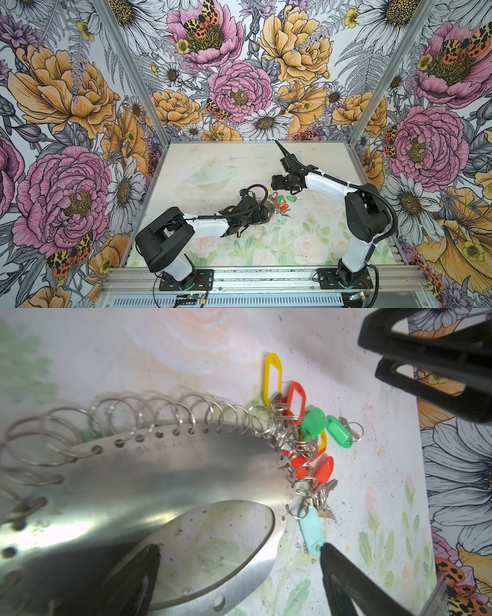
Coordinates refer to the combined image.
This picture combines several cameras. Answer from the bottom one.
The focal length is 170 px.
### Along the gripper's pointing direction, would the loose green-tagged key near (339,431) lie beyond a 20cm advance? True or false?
False.

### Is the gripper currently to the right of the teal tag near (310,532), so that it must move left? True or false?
False.

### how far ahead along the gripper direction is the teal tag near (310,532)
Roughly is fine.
Something like 6cm.

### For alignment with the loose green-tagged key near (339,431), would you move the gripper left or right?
Looks like right.

